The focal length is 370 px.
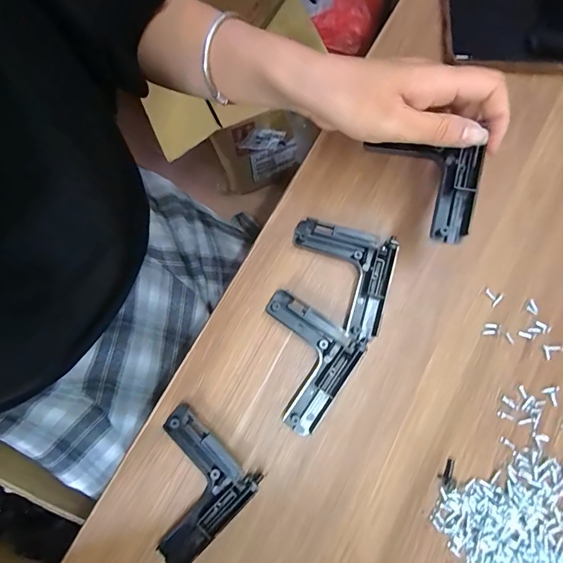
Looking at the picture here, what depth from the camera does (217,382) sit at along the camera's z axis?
0.859 feet

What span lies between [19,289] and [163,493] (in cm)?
15.9

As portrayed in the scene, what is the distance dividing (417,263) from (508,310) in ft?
0.249

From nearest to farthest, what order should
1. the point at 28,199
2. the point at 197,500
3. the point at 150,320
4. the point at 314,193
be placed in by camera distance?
1. the point at 28,199
2. the point at 197,500
3. the point at 314,193
4. the point at 150,320

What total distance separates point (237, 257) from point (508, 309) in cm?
31.1

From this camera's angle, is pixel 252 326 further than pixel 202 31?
No

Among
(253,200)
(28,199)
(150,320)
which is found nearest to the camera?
(28,199)

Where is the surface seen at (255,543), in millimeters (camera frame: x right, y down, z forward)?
(-17, 174, 247)

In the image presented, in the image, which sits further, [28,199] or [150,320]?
[150,320]

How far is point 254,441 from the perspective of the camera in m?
0.255

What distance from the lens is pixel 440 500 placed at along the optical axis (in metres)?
0.250

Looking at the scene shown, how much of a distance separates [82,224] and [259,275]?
12.1 centimetres

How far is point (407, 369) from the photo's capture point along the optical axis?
0.270m

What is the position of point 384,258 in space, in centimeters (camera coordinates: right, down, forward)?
(7.5, -1.7, 27.1)

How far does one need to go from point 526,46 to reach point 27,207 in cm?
38.4

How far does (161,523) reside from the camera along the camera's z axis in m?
0.244

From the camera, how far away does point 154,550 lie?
0.242 meters

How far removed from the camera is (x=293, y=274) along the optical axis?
0.278 m

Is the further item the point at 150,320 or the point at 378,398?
the point at 150,320

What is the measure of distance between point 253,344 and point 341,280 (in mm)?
80

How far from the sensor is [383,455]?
256mm

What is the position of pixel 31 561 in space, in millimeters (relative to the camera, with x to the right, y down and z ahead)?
(-453, 508, 675)

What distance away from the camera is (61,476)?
1.467 ft
